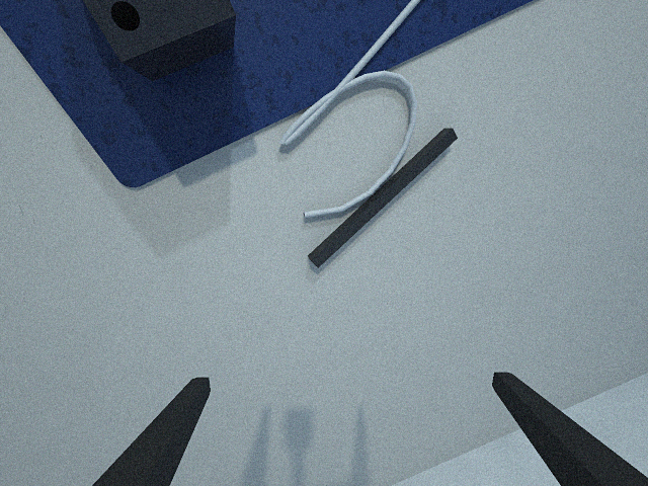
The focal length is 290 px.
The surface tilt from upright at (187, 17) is 90°.
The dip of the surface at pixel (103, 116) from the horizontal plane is 0°.
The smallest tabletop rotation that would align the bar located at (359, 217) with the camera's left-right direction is 40°.
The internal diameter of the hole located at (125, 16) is 1.2cm.
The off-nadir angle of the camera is 27°.
